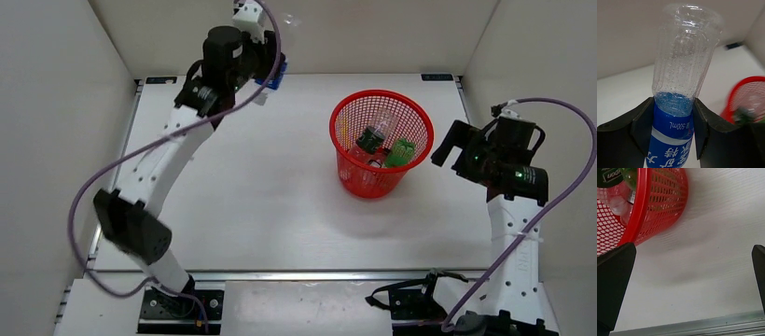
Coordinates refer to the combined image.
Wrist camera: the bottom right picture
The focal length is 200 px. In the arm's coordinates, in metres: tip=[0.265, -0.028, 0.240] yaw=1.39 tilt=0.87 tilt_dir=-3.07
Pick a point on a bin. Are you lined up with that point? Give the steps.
Bin: pixel (659, 189)
Where the gripper would land, going straight down: (732, 230)
Offset right in the picture ≈ -0.063 m
Offset up in the picture ≈ 0.056 m
Picture right, in the arm's axes = (cos(yaw), sin(yaw)) = (cos(1.39), sin(1.39)) = (0.180, 0.984)
Picture up, in the arm's axes = (-sin(yaw), cos(yaw)) = (-0.984, 0.180)
Move = offset right * picture right + offset up * picture up = -0.063 * (0.180, 0.984) + 0.056 * (-0.984, 0.180) = (-0.066, -0.052) m
Target = tip + move = (0.265, -0.028) + (-0.066, -0.052) = (0.199, -0.080) m
Length of the move = sqrt((-0.066)^2 + (-0.052)^2) = 0.084 m
Lined up (within 0.02 m)? 0.084 >= 0.02, so no
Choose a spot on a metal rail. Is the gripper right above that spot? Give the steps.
Metal rail: pixel (716, 326)
Where the gripper would land, going straight down: (732, 230)
Offset right in the picture ≈ -0.030 m
Offset up in the picture ≈ -0.206 m
Picture right, in the arm's axes = (cos(yaw), sin(yaw)) = (cos(1.39), sin(1.39)) = (0.180, 0.984)
Picture up, in the arm's axes = (-sin(yaw), cos(yaw)) = (-0.984, 0.180)
Move = offset right * picture right + offset up * picture up = -0.030 * (0.180, 0.984) + (-0.206) * (-0.984, 0.180) = (0.197, -0.067) m
Target = tip + move = (0.265, -0.028) + (0.197, -0.067) = (0.462, -0.095) m
Length of the move = sqrt(0.197^2 + (-0.067)^2) = 0.208 m
Lined up (within 0.02 m)? 0.208 >= 0.02, so no
